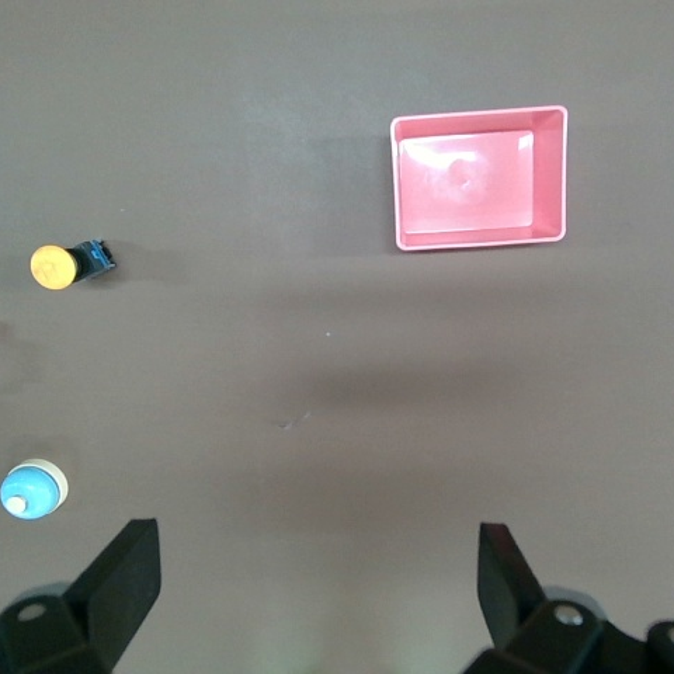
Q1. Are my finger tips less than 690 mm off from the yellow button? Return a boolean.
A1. true

